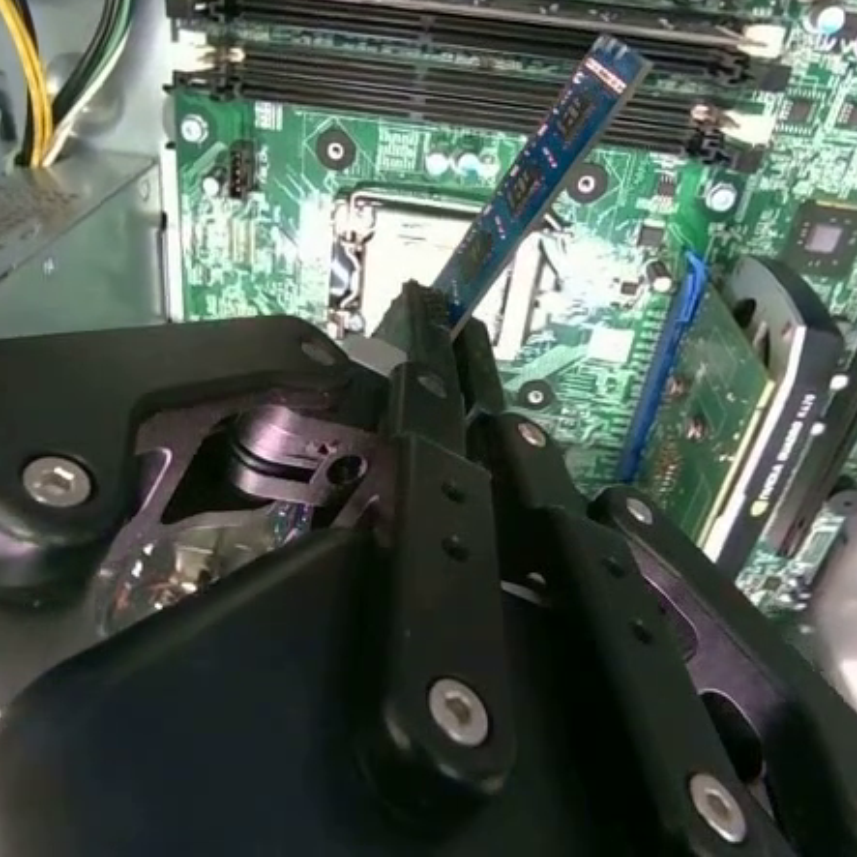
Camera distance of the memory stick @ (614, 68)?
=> 13.9 centimeters
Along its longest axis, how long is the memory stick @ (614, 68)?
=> 6.0 centimeters
